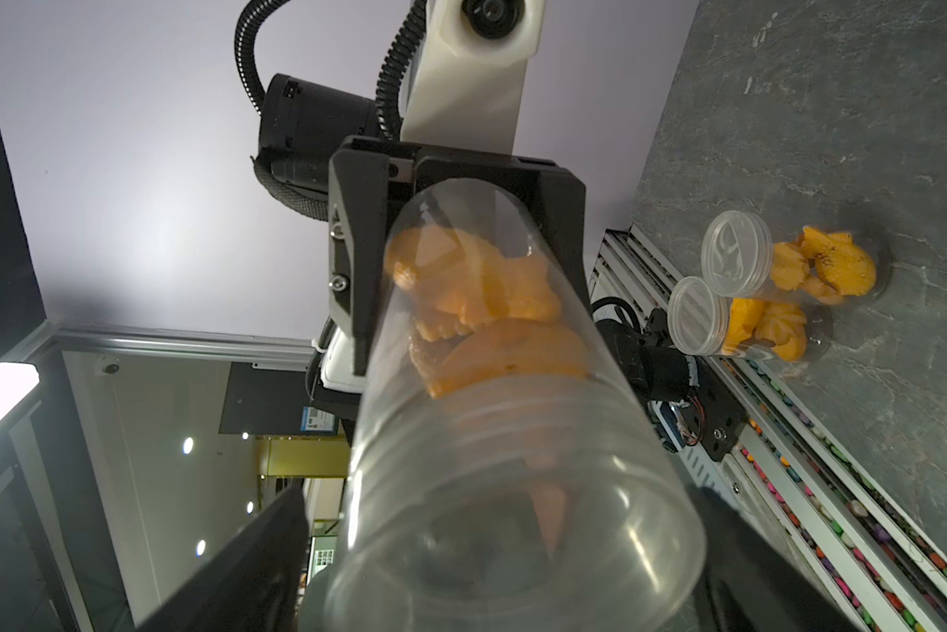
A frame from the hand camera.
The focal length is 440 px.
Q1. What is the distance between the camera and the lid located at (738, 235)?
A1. 13.5in

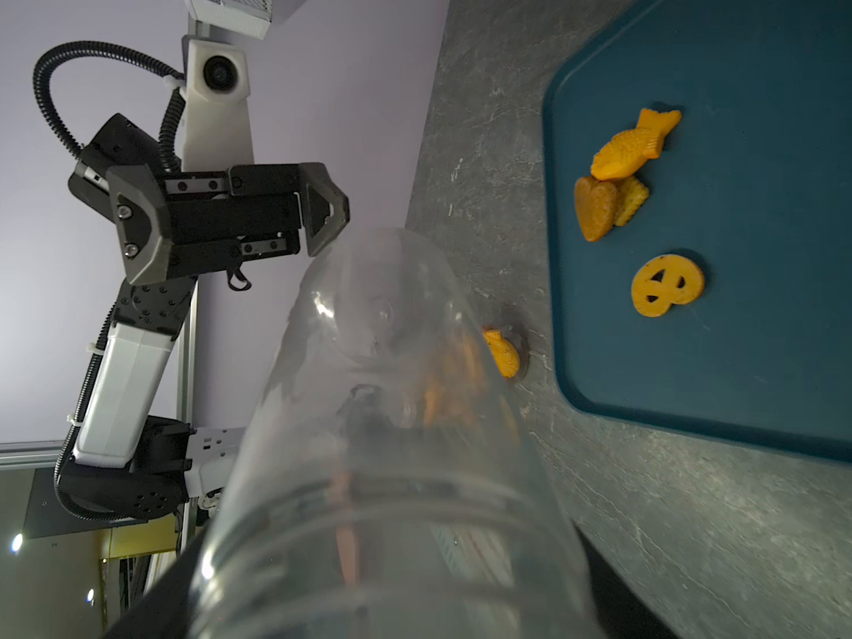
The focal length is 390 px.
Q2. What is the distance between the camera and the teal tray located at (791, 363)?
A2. 8.4in

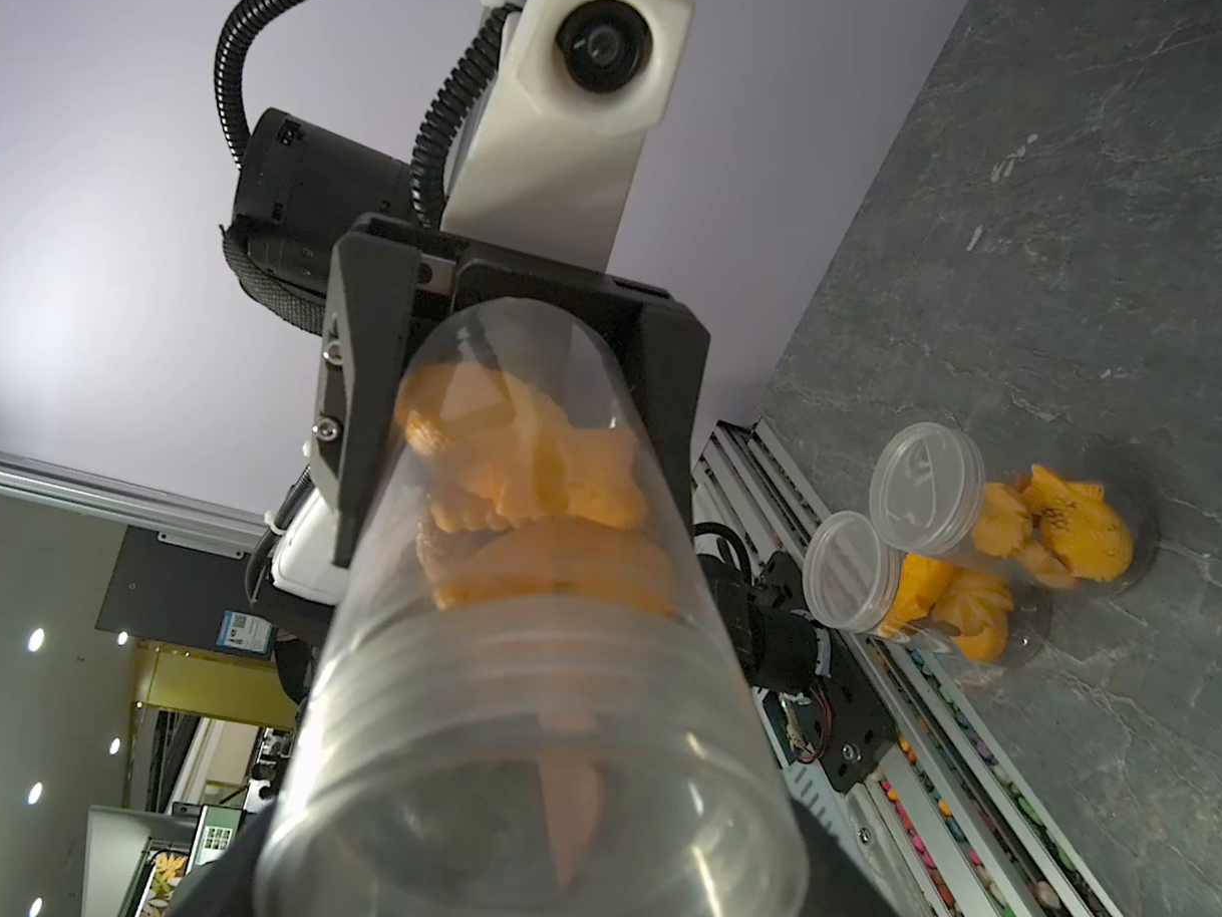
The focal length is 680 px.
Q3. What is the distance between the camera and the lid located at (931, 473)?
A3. 13.6in

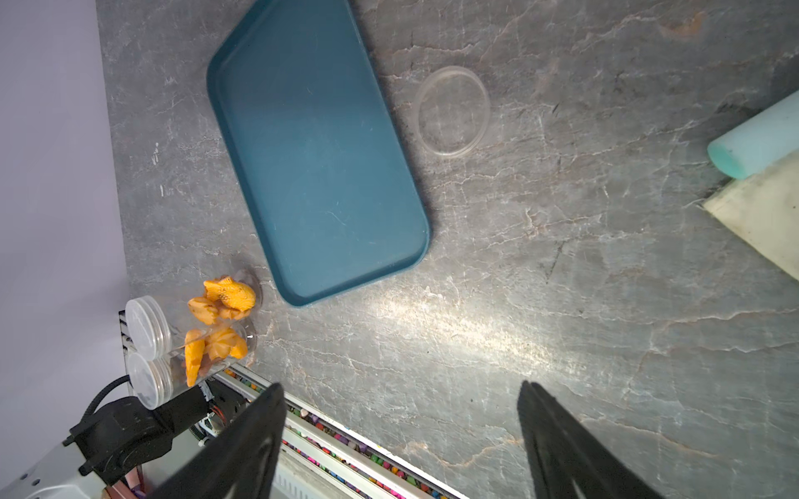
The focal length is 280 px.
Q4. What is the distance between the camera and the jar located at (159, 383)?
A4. 12.1in

